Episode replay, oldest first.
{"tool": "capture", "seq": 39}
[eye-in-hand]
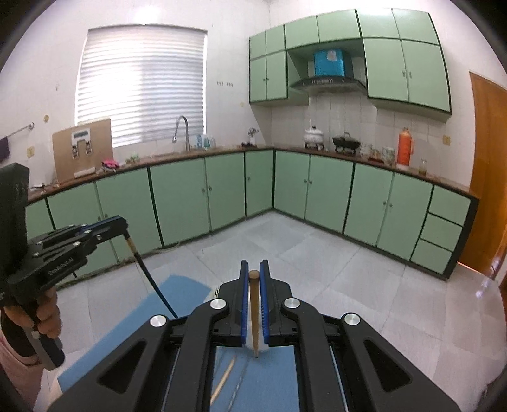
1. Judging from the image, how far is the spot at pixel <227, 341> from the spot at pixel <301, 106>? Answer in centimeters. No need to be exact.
Roughly 271 cm.
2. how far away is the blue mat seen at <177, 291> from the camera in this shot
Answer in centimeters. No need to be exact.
Around 53 cm.
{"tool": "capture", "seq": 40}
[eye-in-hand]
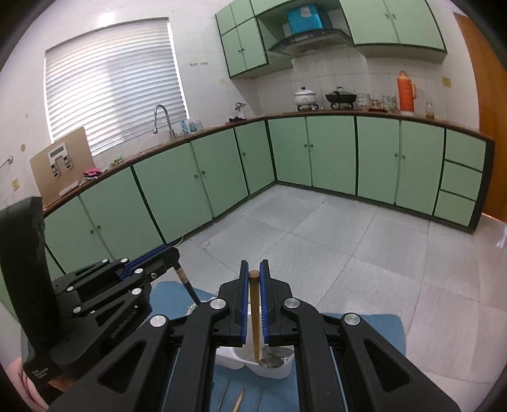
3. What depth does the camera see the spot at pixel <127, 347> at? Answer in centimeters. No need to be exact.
Approximately 4 cm.
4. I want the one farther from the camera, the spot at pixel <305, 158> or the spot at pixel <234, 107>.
The farther one is the spot at pixel <234, 107>.
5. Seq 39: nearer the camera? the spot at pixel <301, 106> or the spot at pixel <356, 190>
I'd say the spot at pixel <356, 190>.
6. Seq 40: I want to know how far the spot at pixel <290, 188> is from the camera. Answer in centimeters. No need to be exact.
203 cm.
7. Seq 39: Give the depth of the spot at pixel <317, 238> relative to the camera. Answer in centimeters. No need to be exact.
It's 180 cm away.
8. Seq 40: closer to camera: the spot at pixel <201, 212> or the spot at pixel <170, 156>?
Pretty sure it's the spot at pixel <170, 156>.
